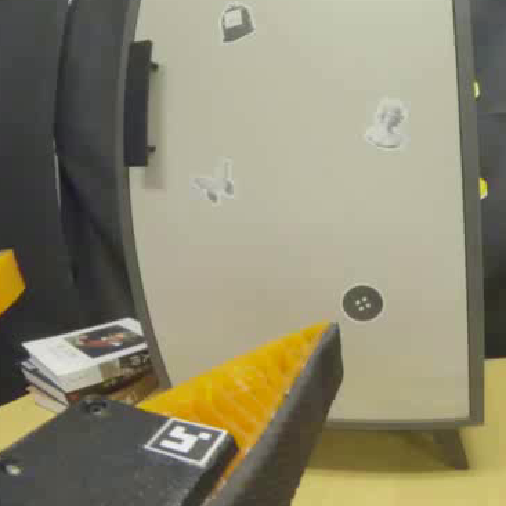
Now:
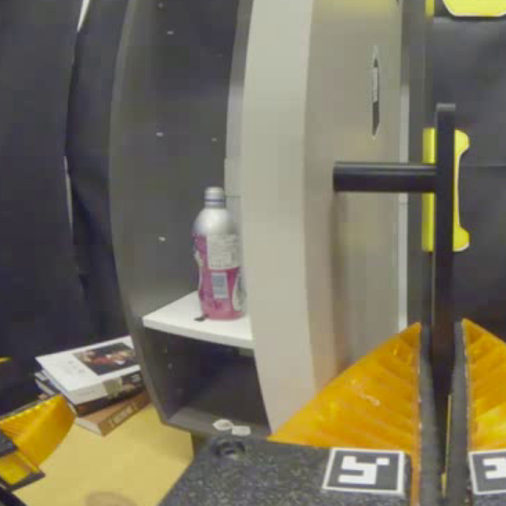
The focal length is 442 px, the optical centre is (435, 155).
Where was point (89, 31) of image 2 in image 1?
[79, 6]
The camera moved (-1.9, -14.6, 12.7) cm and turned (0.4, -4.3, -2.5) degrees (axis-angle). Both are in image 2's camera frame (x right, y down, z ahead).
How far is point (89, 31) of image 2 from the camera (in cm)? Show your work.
Match in image 1: (79, 6)
Lens distortion: too large to triangulate
Depth ≈ 90.1 cm
